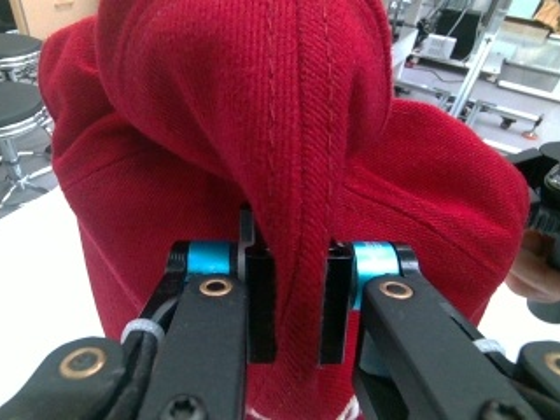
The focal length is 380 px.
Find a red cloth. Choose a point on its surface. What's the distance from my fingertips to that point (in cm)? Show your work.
Where the fingertips would meet: pixel (279, 235), depth: about 11.4 cm
Red cloth: pixel (223, 105), depth: about 9.4 cm
Ahead = object depth - fingertip depth = 9.4 - 11.4 = -2.0 cm
Right of the fingertips: about -1.5 cm
Down from the fingertips: about -3.3 cm
Distance = sqrt(ahead^2 + right^2 + down^2) = sqrt((-2.0)^2 + (-1.5)^2 + (-3.3)^2) = 4.1 cm
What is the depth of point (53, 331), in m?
0.332
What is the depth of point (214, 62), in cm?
7.7
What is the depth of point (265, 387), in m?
0.092
